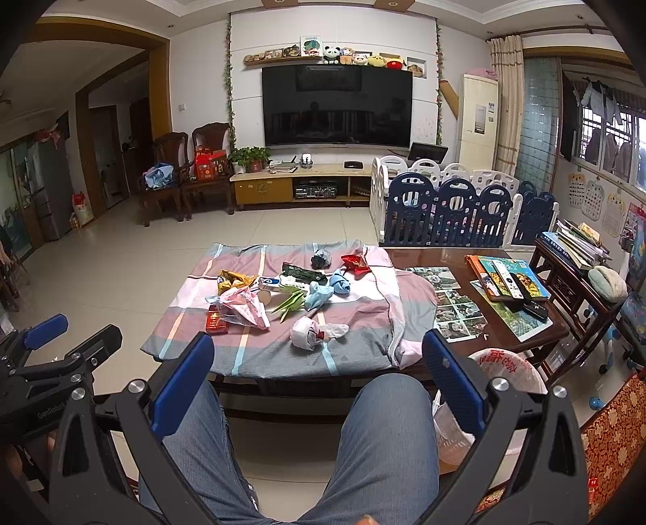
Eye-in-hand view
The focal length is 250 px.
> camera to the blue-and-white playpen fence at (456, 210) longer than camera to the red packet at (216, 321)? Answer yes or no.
yes
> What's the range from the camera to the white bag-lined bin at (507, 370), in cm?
The depth is 45.7cm.
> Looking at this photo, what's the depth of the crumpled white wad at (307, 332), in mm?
That's 517mm.
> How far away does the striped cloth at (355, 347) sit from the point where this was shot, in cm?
Approximately 53.5cm.
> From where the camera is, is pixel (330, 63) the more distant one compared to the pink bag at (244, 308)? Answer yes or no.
yes
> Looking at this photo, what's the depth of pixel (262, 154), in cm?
It's about 244.3cm away.
